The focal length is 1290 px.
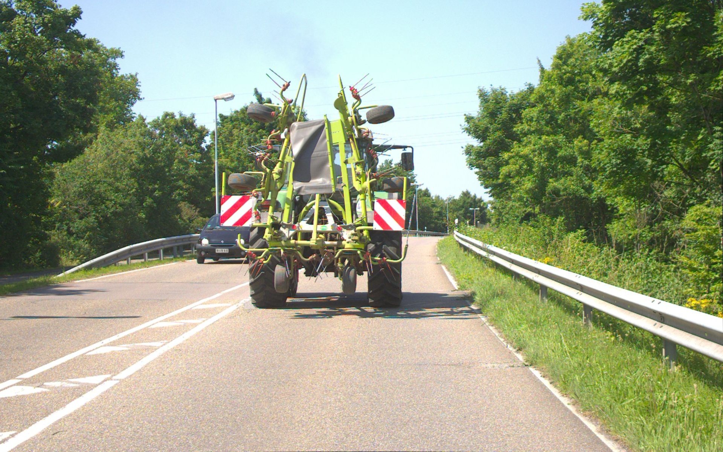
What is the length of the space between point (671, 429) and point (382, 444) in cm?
181

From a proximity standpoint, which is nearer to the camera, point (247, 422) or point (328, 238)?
point (247, 422)

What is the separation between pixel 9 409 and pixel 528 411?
388 cm

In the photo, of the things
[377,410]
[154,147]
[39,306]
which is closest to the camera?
[377,410]

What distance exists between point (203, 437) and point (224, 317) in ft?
30.3

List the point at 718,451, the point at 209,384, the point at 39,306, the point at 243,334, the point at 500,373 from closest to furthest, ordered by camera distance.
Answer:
the point at 718,451, the point at 209,384, the point at 500,373, the point at 243,334, the point at 39,306

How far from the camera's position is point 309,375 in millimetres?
11616

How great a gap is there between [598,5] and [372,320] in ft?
30.4

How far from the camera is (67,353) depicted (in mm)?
13412

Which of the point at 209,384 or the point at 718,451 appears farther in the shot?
the point at 209,384

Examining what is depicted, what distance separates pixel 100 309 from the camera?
1913 cm

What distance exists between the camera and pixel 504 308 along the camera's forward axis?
1807cm

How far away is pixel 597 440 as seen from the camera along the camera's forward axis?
8.46 meters

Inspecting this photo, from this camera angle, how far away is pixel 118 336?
594 inches

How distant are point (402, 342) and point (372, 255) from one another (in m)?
2.95

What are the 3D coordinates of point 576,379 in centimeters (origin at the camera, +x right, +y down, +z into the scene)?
(175, 126, 1040)

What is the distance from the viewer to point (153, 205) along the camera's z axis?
194ft

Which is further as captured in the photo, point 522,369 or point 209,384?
point 522,369

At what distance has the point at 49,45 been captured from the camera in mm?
38246

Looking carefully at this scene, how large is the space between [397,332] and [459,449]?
7.78 m

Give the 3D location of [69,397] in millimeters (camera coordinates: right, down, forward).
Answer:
(-2316, 1398, 10319)

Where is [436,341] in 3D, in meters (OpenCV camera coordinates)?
(0.88, 1.36, 14.70)

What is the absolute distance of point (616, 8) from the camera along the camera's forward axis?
2264 cm
